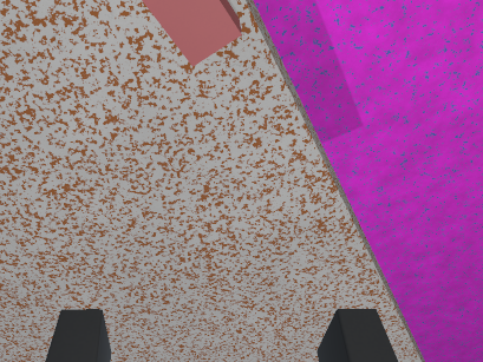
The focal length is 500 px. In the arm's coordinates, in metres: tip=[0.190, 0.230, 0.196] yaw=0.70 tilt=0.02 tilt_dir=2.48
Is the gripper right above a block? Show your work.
Block: at (189, 8)
Where the gripper would land: (202, 53)
Offset right in the picture ≈ -0.005 m
Offset up in the picture ≈ 0.017 m
Picture right, in the arm's axes = (cos(yaw), sin(yaw)) = (cos(0.70), sin(0.70)) = (0.765, 0.644)
Picture up, in the arm's axes = (-sin(yaw), cos(yaw)) = (-0.644, 0.765)
Move = offset right * picture right + offset up * picture up = -0.005 * (0.765, 0.644) + 0.017 * (-0.644, 0.765) = (-0.015, 0.010) m
New position = tip + move = (0.190, 0.230) + (-0.015, 0.010) = (0.175, 0.240) m
Length of the move = sqrt((-0.015)^2 + 0.010^2) = 0.018 m
Lined up (within 0.02 m)? 0.018 < 0.02, so yes
